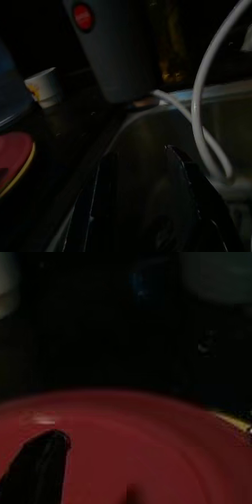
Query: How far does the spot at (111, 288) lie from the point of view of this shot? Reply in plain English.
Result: Somewhere near 441 mm.
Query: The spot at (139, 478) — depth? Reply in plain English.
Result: It's 182 mm away.
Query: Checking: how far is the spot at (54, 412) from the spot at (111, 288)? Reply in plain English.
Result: The distance is about 239 mm.
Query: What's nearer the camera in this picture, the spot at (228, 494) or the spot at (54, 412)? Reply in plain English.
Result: The spot at (228, 494) is nearer the lens.
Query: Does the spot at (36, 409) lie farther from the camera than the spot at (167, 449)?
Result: yes
